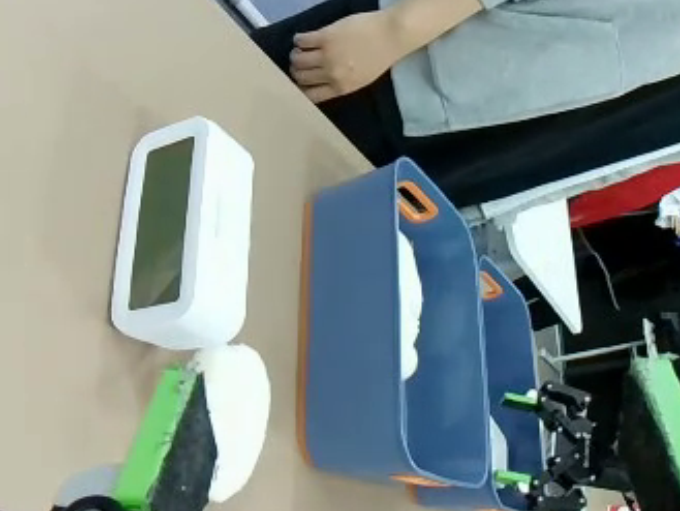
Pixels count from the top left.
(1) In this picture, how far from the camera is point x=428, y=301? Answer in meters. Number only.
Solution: 0.792
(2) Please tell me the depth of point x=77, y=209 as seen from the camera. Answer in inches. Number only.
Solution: 17.0
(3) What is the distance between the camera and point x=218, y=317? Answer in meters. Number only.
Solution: 0.426
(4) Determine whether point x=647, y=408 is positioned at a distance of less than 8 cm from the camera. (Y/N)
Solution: N
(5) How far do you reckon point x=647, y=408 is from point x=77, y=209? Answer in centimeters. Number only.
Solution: 37.9
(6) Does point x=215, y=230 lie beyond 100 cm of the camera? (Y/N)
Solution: N
